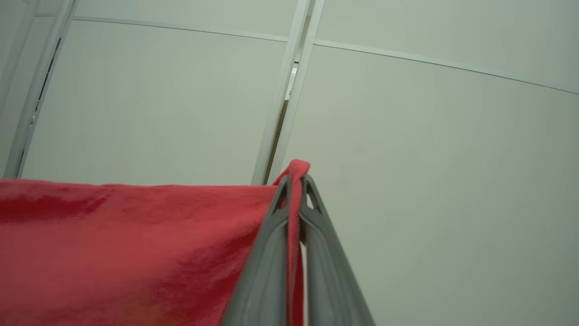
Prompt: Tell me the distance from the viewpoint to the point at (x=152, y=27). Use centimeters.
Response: 80.9 cm

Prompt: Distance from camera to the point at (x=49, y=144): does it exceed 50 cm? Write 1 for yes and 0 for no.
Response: 1

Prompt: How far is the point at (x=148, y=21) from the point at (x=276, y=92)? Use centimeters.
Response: 57.6 cm

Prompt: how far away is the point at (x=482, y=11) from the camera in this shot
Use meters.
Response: 0.652 m

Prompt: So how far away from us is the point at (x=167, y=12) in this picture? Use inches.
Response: 31.5 in

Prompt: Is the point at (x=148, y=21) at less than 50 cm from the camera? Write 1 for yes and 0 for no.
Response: 0

